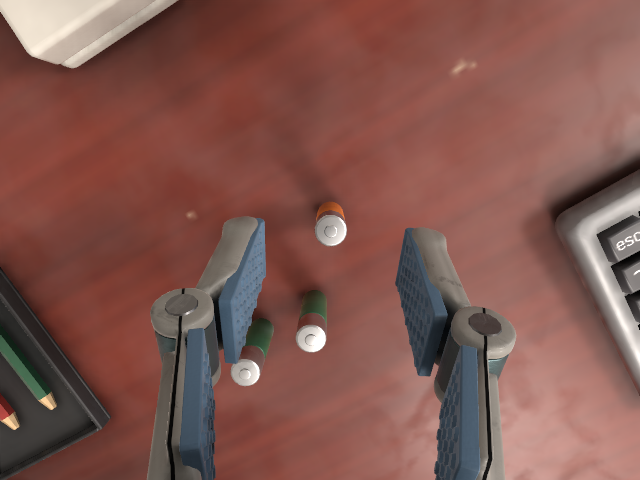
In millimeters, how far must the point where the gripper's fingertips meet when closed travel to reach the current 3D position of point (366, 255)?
93

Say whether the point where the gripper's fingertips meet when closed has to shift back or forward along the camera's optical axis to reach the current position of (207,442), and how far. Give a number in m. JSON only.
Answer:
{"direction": "back", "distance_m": 0.055}

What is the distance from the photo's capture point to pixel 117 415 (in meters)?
0.250

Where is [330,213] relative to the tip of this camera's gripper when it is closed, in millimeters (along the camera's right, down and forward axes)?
(1, -22, 40)

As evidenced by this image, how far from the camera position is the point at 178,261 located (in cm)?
22.9

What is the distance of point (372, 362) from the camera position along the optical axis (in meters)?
0.239

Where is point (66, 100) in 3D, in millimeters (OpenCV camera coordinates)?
(-132, -72, 212)

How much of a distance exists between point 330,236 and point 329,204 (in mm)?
38

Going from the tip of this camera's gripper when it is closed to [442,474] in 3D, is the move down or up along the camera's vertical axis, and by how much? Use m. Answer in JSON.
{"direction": "down", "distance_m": 0.037}

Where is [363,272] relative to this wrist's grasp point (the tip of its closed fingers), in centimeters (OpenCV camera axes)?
(2.0, 0.7, 9.2)

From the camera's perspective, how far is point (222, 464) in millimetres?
256

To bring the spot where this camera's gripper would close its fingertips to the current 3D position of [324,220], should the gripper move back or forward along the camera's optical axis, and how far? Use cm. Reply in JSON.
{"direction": "forward", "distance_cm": 3.7}

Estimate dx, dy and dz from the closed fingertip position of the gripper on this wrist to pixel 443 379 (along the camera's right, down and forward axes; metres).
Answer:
(0.028, 0.025, -0.029)

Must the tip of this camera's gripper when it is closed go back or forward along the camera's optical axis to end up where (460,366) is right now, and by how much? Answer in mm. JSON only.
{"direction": "back", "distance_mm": 46}

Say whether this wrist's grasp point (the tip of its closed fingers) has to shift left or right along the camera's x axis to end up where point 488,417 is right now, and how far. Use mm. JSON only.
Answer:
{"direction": "right", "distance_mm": 29}

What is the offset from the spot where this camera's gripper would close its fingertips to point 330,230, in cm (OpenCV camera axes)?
(0.0, -1.5, 3.6)

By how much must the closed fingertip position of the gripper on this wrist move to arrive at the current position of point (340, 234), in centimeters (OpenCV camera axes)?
(0.5, -1.3, 3.8)

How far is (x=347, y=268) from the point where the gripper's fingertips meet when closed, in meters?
0.093

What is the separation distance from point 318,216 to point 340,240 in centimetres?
1.8
